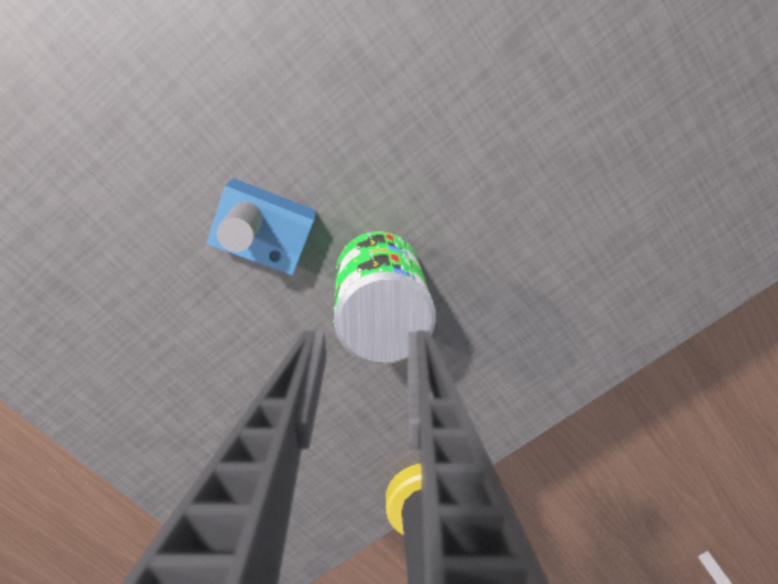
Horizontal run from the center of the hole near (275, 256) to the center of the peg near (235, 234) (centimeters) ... 3.9 centimeters
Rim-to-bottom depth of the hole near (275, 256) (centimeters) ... 0.7 centimeters
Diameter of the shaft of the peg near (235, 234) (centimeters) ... 2.5 centimeters
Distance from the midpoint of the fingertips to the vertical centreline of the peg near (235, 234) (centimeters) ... 10.2 centimeters
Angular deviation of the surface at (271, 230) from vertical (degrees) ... 90°
